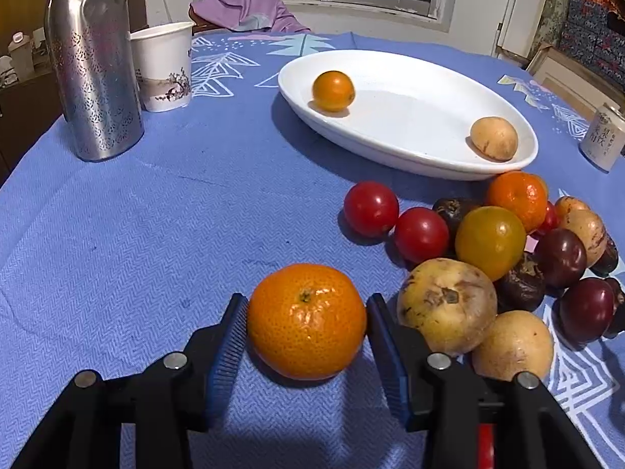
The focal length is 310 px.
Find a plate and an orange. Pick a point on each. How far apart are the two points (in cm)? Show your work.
Plate: at (413, 112), depth ≈ 28.8 cm
Orange: at (306, 322), depth ≈ 10.1 cm
Gap in the image plane ≈ 18.3 cm
Depth gap = 28.8 − 10.1 = 18.7 cm
Distance = √(gap in the image plane² + depth gap²) = √(18.3² + 18.7²) = 26.2 cm
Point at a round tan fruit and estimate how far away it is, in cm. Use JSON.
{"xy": [447, 299], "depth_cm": 11.5}
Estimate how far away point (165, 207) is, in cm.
18.4
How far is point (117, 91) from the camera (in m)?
0.196
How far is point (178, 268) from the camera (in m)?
0.154
